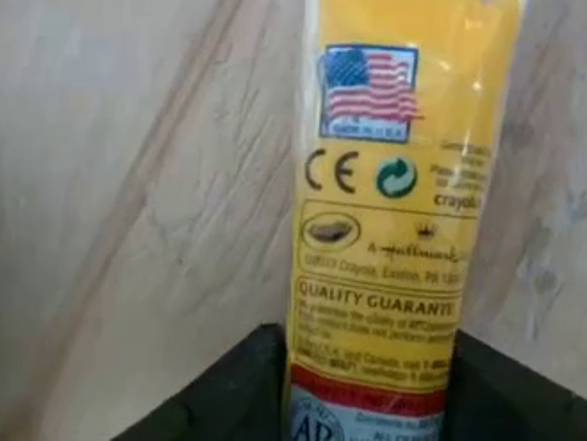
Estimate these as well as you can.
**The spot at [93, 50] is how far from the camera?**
~0.111 metres

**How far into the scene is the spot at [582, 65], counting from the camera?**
~0.111 metres

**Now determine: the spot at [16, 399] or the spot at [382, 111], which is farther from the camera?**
The spot at [16, 399]

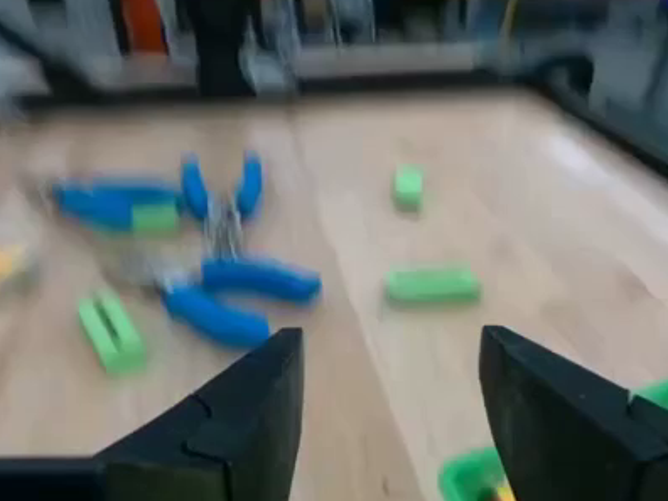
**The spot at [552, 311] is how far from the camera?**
~0.323 metres

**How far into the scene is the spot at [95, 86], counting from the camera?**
~0.572 metres

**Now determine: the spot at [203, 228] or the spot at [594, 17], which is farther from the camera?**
The spot at [594, 17]

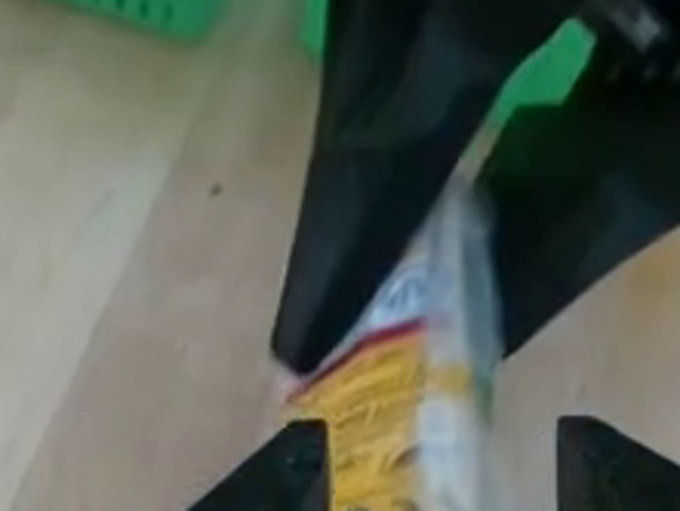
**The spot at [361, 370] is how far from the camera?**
~0.148 metres

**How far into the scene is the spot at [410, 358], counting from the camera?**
~0.143 metres

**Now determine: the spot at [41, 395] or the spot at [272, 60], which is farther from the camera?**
The spot at [272, 60]

